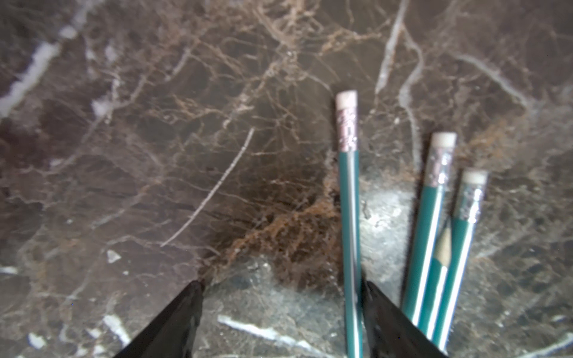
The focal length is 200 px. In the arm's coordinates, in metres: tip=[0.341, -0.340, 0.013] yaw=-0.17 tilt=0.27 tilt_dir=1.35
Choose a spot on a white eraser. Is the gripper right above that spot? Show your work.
White eraser: at (347, 98)
Going straight down, the gripper lands at: (280, 289)
Offset right in the picture ≈ 0.025 m
Offset up in the picture ≈ 0.080 m
Picture right, in the arm's axes = (cos(yaw), sin(yaw)) = (cos(-0.17), sin(-0.17)) = (0.986, -0.169)
Picture up, in the arm's axes = (-sin(yaw), cos(yaw)) = (0.169, 0.986)
Move = offset right × picture right + offset up × picture up = 0.025 × (0.986, -0.169) + 0.080 × (0.169, 0.986) = (0.038, 0.075) m
New position = tip + move = (0.341, -0.340) + (0.038, 0.075) = (0.379, -0.265) m
Distance to move = √(0.038² + 0.075²) = 0.084 m
Lined up (within 0.02 m)? 0.084 ≥ 0.02, so no
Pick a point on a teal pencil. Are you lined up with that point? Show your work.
Teal pencil: at (442, 144)
Going straight down, the gripper lands at: (280, 289)
Offset right in the picture ≈ 0.061 m
Offset up in the picture ≈ 0.064 m
Picture right, in the arm's axes = (cos(yaw), sin(yaw)) = (cos(-0.17), sin(-0.17)) = (0.986, -0.169)
Picture up, in the arm's axes = (-sin(yaw), cos(yaw)) = (0.169, 0.986)
Move = offset right × picture right + offset up × picture up = 0.061 × (0.986, -0.169) + 0.064 × (0.169, 0.986) = (0.071, 0.053) m
New position = tip + move = (0.341, -0.340) + (0.071, 0.053) = (0.412, -0.287) m
Distance to move = √(0.071² + 0.053²) = 0.089 m
Lined up (within 0.02 m)? 0.089 ≥ 0.02, so no
